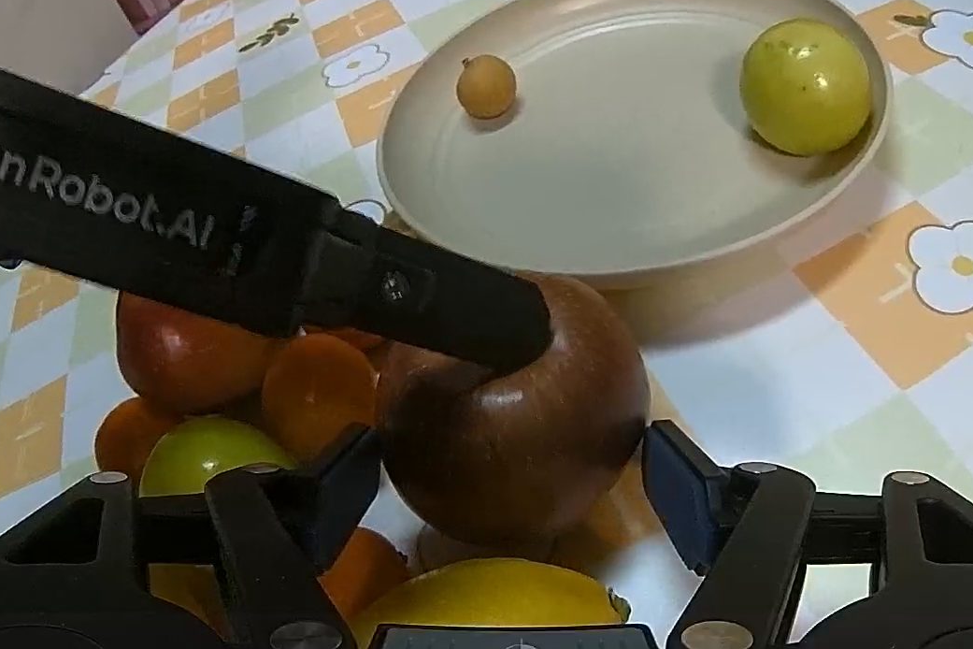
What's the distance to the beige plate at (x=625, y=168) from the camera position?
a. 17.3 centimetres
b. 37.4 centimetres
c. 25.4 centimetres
c
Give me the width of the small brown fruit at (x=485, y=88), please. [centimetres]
2.5 centimetres.
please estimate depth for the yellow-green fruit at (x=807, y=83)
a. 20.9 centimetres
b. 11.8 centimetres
a
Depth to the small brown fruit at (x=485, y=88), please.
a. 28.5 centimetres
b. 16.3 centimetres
a
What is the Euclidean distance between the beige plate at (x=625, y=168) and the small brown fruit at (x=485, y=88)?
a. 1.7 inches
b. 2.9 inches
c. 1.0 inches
b
